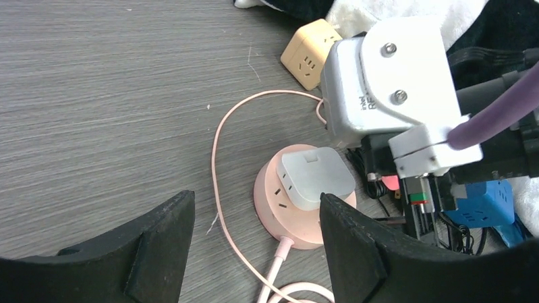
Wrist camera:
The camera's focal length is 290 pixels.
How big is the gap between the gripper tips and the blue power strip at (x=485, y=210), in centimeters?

31.8 cm

